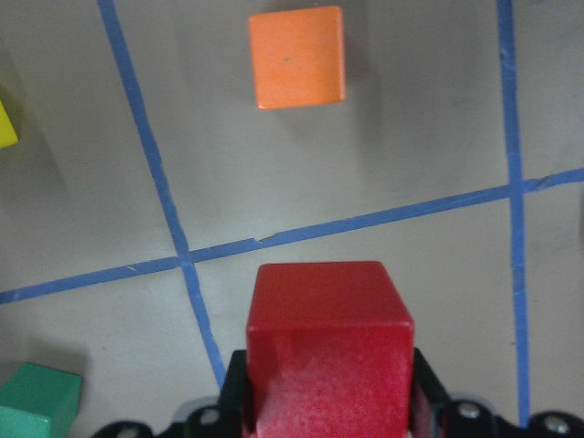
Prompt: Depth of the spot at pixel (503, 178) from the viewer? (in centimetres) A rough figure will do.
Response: approximately 30 cm

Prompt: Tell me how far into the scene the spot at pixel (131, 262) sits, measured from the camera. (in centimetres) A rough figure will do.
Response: approximately 32 cm

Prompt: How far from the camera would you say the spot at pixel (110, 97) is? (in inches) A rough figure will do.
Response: approximately 11 in

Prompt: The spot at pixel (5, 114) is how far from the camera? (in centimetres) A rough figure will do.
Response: approximately 28 cm

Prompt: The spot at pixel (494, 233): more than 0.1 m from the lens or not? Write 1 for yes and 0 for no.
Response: 1

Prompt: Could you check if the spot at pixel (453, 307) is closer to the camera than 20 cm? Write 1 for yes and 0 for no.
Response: 0

